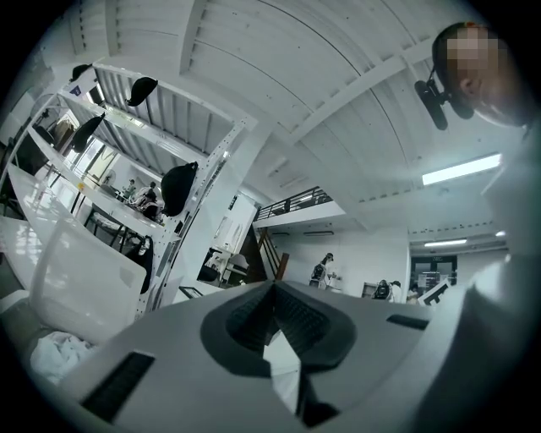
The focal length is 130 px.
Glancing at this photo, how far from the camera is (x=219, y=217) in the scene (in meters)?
1.034

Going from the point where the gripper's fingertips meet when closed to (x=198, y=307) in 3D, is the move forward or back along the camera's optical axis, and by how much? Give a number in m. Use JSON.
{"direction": "back", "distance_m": 0.049}

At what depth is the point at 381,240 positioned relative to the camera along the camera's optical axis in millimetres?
2672

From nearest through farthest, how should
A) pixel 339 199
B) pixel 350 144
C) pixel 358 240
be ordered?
1. pixel 350 144
2. pixel 339 199
3. pixel 358 240

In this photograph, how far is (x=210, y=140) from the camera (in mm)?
976

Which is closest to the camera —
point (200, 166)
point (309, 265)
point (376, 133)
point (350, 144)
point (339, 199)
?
point (200, 166)

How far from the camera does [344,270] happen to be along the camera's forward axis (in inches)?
122.39

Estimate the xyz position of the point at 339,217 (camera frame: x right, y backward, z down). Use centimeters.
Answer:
(172.5, -295.1, 0.8)

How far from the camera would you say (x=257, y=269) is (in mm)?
4250

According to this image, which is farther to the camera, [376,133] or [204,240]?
[376,133]

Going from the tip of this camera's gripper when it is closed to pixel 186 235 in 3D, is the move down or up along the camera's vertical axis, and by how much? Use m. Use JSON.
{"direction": "down", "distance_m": 0.089}

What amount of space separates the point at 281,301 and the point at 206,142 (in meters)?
1.333

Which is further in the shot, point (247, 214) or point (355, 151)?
point (247, 214)

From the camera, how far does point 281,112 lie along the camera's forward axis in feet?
4.692

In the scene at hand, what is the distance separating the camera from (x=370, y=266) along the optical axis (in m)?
2.616

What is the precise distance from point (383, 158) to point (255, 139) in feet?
5.925

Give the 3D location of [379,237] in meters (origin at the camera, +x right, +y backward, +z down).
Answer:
(2.905, -2.739, 0.525)

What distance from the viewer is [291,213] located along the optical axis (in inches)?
175.07

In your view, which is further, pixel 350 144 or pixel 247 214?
pixel 247 214

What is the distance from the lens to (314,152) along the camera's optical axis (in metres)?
1.841

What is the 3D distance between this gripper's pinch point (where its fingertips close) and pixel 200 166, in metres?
0.691

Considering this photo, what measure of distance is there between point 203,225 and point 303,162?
1.637 m

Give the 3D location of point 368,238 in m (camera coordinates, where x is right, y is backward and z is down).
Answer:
(2.731, -2.986, 0.572)

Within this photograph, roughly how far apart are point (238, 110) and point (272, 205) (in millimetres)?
5037

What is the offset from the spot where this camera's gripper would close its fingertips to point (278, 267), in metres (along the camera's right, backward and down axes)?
(0.247, -3.708, 1.521)

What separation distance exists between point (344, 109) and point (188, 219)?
6.624 feet

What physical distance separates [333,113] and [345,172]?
1029 millimetres
